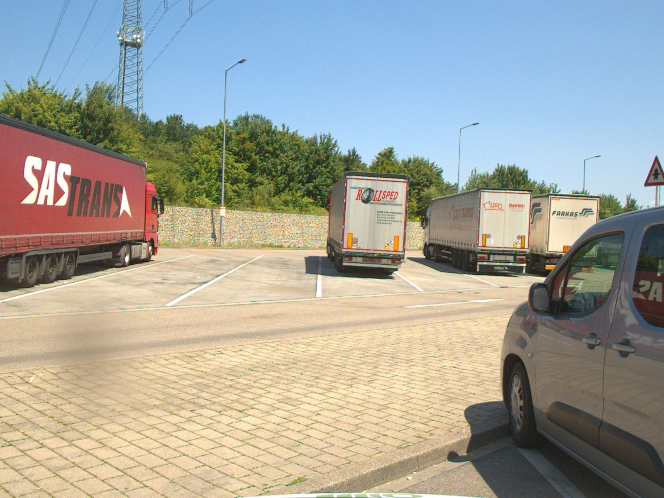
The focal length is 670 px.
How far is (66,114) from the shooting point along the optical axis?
43.8 metres

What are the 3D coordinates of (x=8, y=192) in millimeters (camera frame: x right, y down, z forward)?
(-7662, -1276, 15893)

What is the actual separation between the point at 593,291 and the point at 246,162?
5222 centimetres

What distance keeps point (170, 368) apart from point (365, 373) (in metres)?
2.10

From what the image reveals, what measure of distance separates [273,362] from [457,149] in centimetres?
6389

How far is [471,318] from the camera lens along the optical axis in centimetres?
1232

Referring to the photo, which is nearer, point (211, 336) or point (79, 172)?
point (211, 336)

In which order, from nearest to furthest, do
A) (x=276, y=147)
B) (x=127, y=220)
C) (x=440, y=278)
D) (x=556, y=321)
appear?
(x=556, y=321), (x=127, y=220), (x=440, y=278), (x=276, y=147)

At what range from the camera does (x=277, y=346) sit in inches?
345

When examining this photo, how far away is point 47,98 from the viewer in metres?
43.0

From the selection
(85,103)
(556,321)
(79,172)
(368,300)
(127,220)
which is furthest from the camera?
(85,103)

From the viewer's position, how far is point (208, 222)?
1892 inches

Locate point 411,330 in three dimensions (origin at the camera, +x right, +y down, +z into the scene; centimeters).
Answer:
(126, 123, 1065)

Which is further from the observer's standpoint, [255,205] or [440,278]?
[255,205]

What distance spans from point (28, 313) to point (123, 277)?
8.63 metres

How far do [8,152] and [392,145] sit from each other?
56.4 m

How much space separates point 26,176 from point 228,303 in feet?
19.6

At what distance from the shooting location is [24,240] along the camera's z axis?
1699 centimetres

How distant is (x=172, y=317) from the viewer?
1306 centimetres

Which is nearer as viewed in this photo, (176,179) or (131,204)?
(131,204)

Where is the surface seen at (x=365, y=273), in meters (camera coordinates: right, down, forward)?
(1.48, 1.02, 29.23)

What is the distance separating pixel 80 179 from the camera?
20442 millimetres

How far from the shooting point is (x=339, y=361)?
7.86m
